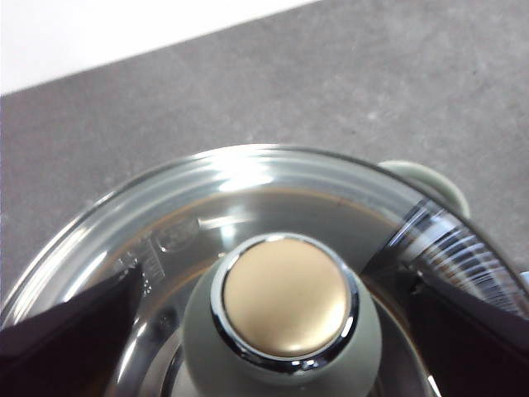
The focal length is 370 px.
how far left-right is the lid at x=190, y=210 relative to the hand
Left 5 cm
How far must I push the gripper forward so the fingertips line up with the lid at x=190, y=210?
~8 cm
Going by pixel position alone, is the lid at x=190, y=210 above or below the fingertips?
Above
